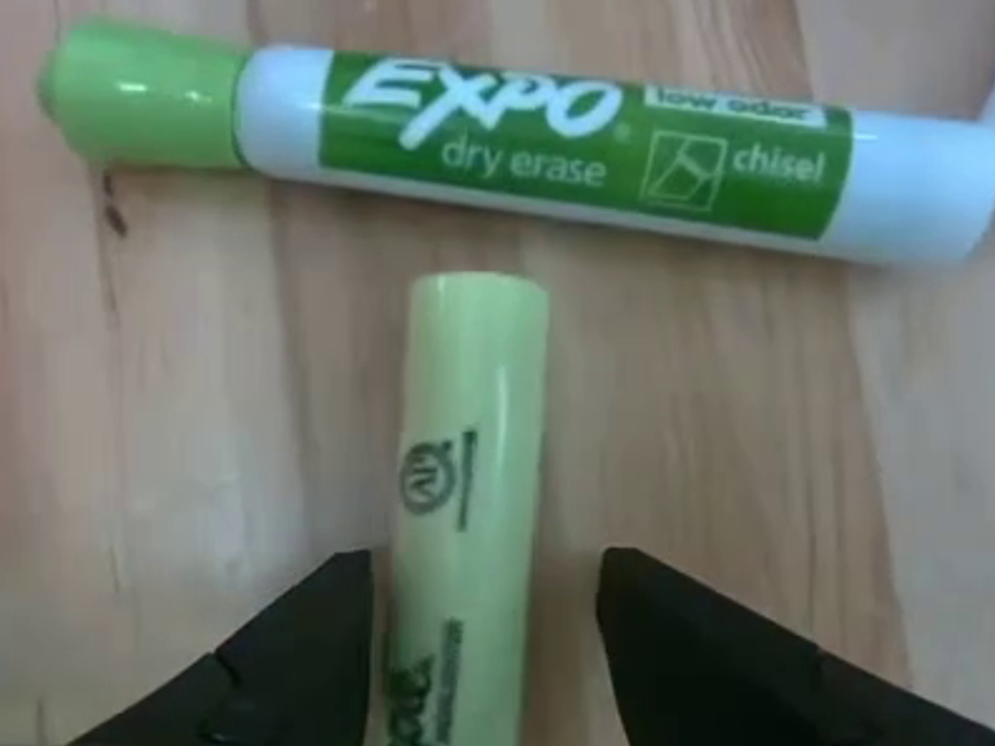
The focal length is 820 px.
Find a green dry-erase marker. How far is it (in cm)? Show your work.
Pixel: (528, 144)
Endpoints: (519, 212), (536, 74)
Apparent size = sqrt((536 - 519)**2 + (212 - 74)**2) = 139 px
Real size ~ 1.6 cm
Depth = focal length * real size / apparent size = 820 * 1.6 / 139 = 9.4 cm
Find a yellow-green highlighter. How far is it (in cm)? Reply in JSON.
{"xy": [468, 468], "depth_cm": 9.6}
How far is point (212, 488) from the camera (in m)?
0.115
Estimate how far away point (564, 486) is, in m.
0.112
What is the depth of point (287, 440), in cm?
11.5
